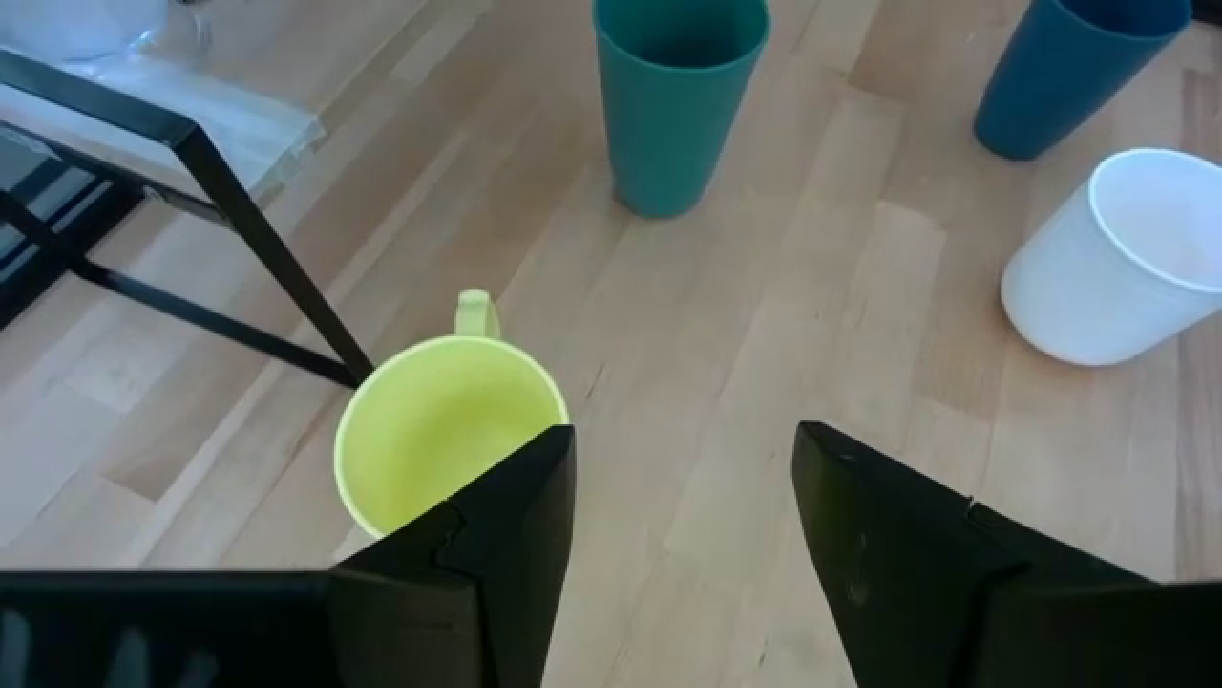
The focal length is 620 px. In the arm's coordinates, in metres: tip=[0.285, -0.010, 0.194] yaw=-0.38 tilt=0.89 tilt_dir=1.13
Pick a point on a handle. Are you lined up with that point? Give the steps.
Handle: at (478, 322)
Spot straight below the gripper: (606, 617)
Gap right in the image ≈ -0.062 m
Gap up in the image ≈ 0.107 m
Image right, in the arm's axes = (cos(yaw), sin(yaw)) = (cos(-0.38), sin(-0.38)) = (0.929, -0.371)
Image up, in the arm's axes = (-sin(yaw), cos(yaw)) = (0.371, 0.929)
Move = gap right × image right + gap up × image up = -0.062 × (0.929, -0.371) + 0.107 × (0.371, 0.929) = (-0.018, 0.122) m
New position = tip + move = (0.285, -0.010) + (-0.018, 0.122) = (0.267, 0.112) m
Distance to move = √((-0.018)² + 0.122²) = 0.123 m
Lined up (within 0.02 m)? 0.123 ≥ 0.02, so no
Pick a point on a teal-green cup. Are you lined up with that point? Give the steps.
Teal-green cup: at (680, 46)
Spot straight below the gripper: (606, 617)
Gap right in the image ≈ 0.033 m
Gap up in the image ≈ 0.287 m
Image right, in the arm's axes = (cos(yaw), sin(yaw)) = (cos(-0.38), sin(-0.38)) = (0.929, -0.371)
Image up, in the arm's axes = (-sin(yaw), cos(yaw)) = (0.371, 0.929)
Move = gap right × image right + gap up × image up = 0.033 × (0.929, -0.371) + 0.287 × (0.371, 0.929) = (0.137, 0.254) m
New position = tip + move = (0.285, -0.010) + (0.137, 0.254) = (0.422, 0.244) m
Distance to move = √(0.137² + 0.254²) = 0.289 m
Lined up (within 0.02 m)? 0.289 ≥ 0.02, so no
